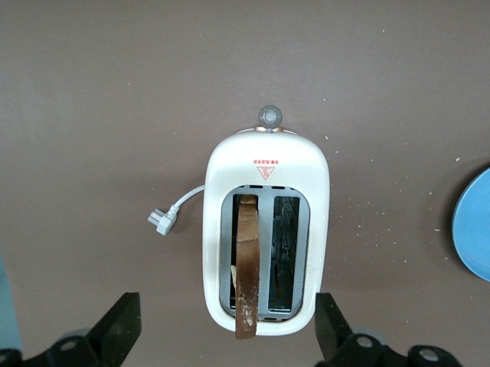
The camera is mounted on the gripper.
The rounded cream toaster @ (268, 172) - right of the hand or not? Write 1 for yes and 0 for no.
1
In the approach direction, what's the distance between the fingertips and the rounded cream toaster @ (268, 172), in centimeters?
The rounded cream toaster @ (268, 172): 12.8 cm.
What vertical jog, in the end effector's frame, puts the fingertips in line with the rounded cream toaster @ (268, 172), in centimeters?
Go 6.5 cm up.
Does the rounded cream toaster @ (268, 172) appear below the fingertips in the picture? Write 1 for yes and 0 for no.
0.
